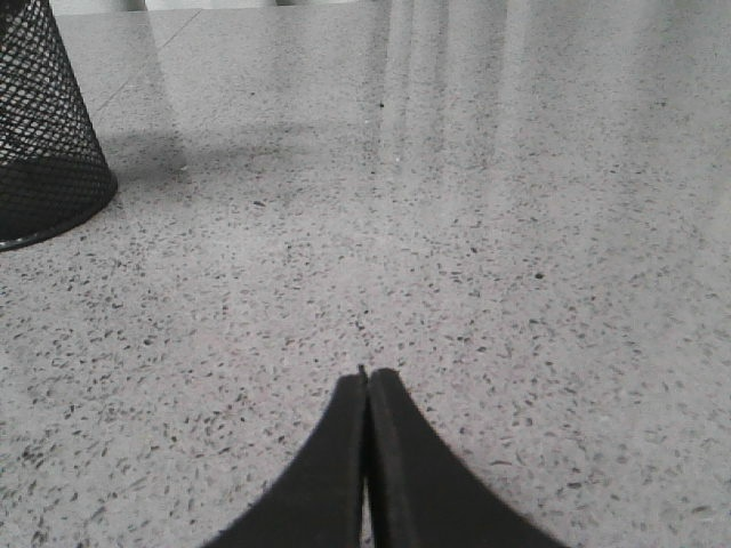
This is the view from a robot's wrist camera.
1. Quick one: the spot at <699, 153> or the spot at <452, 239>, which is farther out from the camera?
The spot at <699, 153>.
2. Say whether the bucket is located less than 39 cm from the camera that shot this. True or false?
True.
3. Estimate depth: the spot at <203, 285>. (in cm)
Approximately 21.2 cm.
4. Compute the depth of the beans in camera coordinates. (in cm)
Beans not found.
